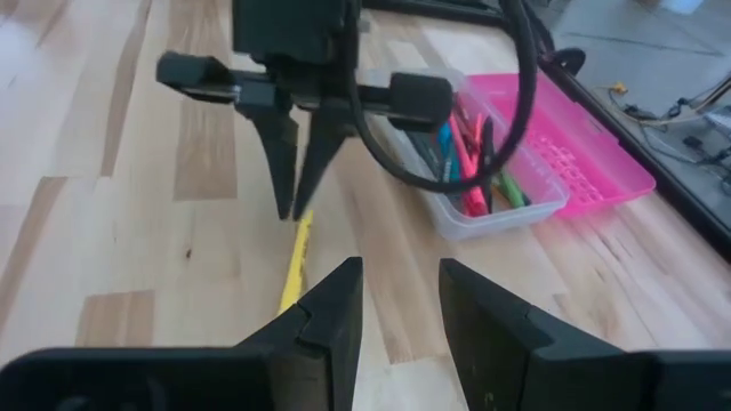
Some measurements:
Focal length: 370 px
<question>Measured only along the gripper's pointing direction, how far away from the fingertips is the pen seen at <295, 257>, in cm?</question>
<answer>14.4 centimeters</answer>
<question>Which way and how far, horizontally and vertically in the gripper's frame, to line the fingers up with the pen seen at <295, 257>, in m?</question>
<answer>left by 0.062 meters, down by 0.072 meters</answer>
